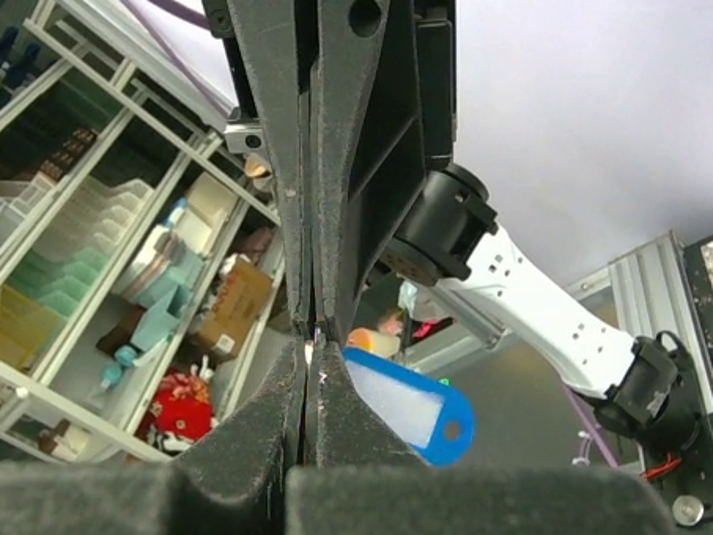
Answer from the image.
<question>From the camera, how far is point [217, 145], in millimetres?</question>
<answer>2712mm, roughly.</answer>
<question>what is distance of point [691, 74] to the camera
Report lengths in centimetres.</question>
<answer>Roughly 68.7cm from the viewpoint.</answer>
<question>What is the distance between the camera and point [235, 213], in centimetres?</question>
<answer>273.7cm, roughly.</answer>
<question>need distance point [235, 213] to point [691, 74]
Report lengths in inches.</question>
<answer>It's about 88.3in.</answer>
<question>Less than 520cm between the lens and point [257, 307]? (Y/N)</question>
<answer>Y.</answer>
